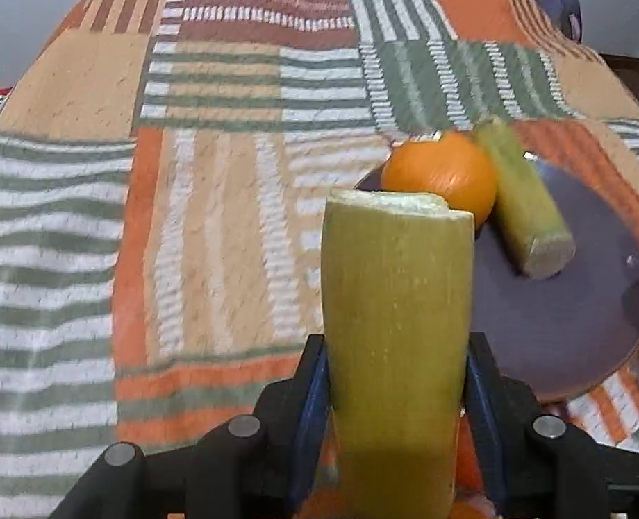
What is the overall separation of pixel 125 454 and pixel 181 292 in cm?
16.3

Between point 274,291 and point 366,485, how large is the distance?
14.0cm

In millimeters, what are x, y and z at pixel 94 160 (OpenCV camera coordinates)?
(-165, -67, 272)

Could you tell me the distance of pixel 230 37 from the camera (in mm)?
352

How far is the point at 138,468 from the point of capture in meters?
0.070

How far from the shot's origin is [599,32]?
4.660 ft

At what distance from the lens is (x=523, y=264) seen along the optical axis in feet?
0.720

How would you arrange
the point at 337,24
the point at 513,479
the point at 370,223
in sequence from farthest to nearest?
the point at 337,24 > the point at 370,223 > the point at 513,479

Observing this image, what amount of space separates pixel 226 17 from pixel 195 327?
0.980ft

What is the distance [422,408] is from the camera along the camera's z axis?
98 mm

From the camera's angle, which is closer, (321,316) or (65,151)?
(321,316)

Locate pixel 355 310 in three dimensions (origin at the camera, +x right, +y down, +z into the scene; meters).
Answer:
(0.008, 0.011, 0.095)

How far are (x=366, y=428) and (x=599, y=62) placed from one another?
1.821 ft

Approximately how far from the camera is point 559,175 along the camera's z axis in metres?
0.265

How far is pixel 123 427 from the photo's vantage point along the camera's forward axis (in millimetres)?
190

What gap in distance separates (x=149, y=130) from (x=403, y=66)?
23.9cm

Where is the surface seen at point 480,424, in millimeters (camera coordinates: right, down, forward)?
(34, 37, 83)

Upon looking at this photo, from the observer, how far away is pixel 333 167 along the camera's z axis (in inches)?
11.50

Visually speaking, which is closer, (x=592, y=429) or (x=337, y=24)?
(x=592, y=429)

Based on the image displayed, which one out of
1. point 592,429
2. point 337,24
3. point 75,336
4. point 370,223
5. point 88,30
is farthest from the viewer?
point 337,24

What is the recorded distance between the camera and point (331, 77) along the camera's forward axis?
0.364 meters

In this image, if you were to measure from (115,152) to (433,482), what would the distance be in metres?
0.287

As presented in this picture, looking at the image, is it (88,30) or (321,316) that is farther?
(88,30)
